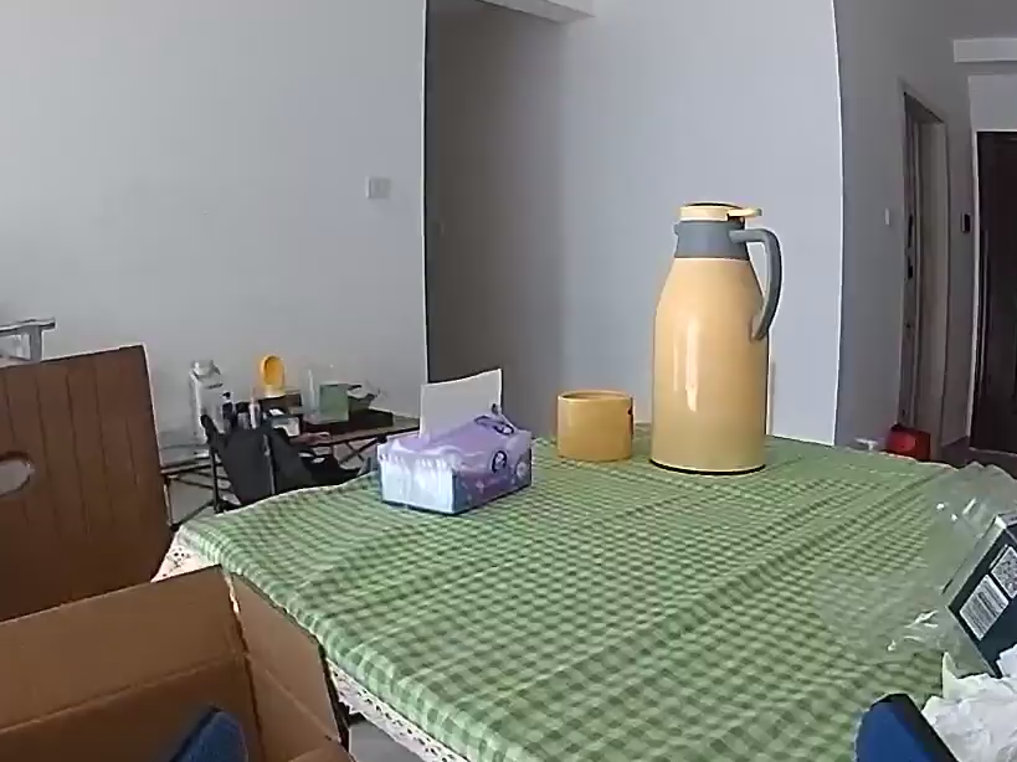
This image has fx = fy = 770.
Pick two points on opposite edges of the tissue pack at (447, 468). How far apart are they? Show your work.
Actual size ≈ 15.9 cm
Opposite edges: (380, 486), (531, 447)
Size in pixels = sqrt((531 - 380)^2 + (486 - 447)^2) = 156 px
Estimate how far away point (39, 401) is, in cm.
66.5
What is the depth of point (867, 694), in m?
0.386
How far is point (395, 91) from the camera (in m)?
2.815
